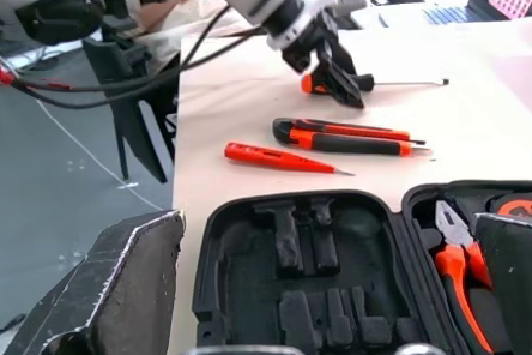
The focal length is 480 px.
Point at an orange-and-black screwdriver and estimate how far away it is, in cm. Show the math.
Position in the image: (306, 133)
Endpoints: (273, 130), (425, 148)
Size in pixels = √((425 − 273)² + (148 − 130)²) = 153 px
Physical size ≈ 14.9 cm
Distance from the camera = focal length × physical size / size in pixels = 480 × 14.9 / 153 = 46.7 cm
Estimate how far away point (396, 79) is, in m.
0.569
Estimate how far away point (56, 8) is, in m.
0.348
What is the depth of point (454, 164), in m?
0.448
